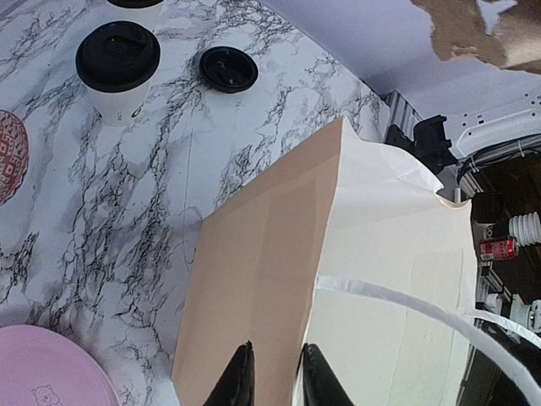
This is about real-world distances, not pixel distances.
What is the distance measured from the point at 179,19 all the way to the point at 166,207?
1.050 ft

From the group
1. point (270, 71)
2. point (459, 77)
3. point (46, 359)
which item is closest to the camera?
point (46, 359)

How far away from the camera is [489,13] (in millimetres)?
350

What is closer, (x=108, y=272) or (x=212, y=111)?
(x=108, y=272)

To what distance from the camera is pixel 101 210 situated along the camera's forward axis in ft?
0.96

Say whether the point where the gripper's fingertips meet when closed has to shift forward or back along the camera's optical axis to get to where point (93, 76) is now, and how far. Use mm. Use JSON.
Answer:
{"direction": "forward", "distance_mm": 115}

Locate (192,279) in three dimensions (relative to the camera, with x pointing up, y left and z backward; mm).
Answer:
(-81, 96, -311)

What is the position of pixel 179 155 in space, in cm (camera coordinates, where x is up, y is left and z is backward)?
(6.9, 12.4, -34.9)

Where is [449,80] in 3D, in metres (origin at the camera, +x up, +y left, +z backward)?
(0.289, -0.392, -0.520)

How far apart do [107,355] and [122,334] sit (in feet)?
0.11

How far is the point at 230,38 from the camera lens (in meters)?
0.42

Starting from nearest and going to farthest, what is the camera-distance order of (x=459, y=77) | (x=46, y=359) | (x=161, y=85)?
(x=46, y=359) → (x=161, y=85) → (x=459, y=77)

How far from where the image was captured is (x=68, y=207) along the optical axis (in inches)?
10.82

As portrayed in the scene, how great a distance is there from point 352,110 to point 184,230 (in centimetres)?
37.8

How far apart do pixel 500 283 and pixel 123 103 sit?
1021 millimetres

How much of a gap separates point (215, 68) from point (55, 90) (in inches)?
9.36

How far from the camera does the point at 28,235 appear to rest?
245 mm

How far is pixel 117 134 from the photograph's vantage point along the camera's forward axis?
1.040 ft

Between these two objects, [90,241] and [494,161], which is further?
[494,161]

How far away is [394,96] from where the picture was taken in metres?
0.61

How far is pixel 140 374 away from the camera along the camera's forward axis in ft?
0.89

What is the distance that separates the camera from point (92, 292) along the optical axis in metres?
0.27

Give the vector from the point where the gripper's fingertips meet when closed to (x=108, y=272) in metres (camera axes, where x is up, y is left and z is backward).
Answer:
(-0.020, 0.193, -0.191)

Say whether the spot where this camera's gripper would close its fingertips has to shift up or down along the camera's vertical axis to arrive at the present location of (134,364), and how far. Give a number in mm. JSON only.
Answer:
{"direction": "down", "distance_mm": 130}

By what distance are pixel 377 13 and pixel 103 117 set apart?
0.53m

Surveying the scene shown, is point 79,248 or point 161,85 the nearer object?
point 79,248

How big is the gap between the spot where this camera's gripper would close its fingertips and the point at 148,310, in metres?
0.26
